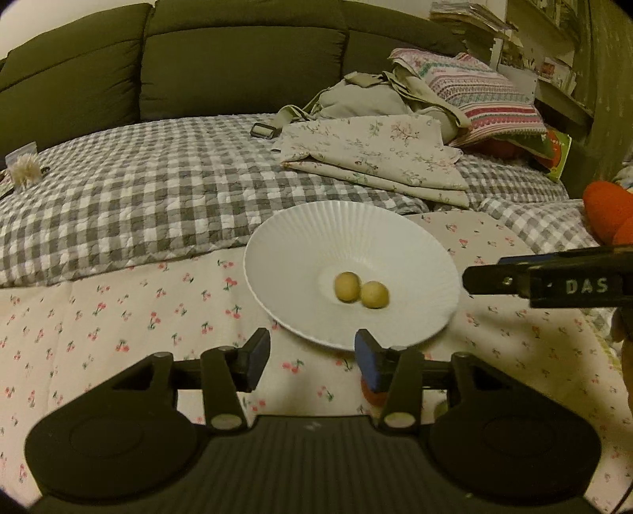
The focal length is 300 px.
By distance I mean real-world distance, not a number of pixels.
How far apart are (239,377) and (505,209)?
0.465m

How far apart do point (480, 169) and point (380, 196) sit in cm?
27.6

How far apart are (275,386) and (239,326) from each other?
66mm

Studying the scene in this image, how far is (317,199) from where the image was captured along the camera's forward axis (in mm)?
367

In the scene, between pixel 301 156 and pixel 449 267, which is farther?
pixel 301 156

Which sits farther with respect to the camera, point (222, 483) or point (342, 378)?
point (342, 378)

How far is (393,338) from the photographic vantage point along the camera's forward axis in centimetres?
22.4

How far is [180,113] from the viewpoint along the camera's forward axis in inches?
24.97

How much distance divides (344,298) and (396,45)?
2.935ft

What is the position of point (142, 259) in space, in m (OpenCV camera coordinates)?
(-0.192, -0.007, 0.293)

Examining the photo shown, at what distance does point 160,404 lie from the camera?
0.200ft

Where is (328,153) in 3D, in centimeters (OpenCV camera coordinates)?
(2.2, -15.5, 38.5)

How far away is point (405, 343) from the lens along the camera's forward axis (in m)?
0.210

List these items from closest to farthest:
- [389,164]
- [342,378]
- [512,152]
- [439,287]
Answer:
[342,378] → [439,287] → [389,164] → [512,152]

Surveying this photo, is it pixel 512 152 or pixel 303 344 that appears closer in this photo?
pixel 303 344

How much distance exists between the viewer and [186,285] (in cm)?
28.4

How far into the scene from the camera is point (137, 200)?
11.87 inches

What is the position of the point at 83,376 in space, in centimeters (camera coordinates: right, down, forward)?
(-20.7, 10.0, 19.1)

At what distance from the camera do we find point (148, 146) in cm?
45.4

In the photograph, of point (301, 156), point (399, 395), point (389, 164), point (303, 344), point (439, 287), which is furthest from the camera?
point (389, 164)

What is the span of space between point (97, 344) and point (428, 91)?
73.6 centimetres

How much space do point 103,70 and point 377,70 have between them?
799mm

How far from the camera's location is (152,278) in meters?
0.285
